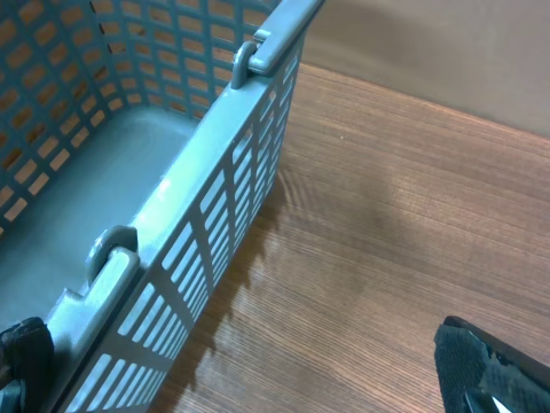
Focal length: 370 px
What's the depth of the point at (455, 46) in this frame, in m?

0.455 m

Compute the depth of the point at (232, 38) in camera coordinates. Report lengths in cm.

33.9 cm

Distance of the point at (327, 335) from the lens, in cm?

37.1 cm

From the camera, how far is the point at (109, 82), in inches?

17.3 in

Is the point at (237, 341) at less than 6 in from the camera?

no

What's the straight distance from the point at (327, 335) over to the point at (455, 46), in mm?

366 mm

